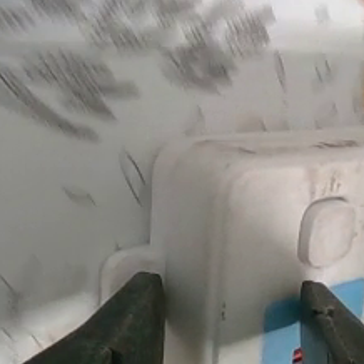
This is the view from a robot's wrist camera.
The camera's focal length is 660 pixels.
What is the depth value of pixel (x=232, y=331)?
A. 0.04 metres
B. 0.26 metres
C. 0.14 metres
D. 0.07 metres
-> C
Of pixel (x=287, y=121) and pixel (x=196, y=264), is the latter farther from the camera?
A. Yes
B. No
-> B
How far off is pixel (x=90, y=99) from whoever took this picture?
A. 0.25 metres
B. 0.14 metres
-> B
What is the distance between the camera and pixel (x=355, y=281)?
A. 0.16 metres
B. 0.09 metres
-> A
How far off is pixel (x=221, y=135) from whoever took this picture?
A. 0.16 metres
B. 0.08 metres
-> A
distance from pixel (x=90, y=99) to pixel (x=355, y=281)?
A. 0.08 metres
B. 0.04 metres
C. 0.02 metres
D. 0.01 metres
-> A
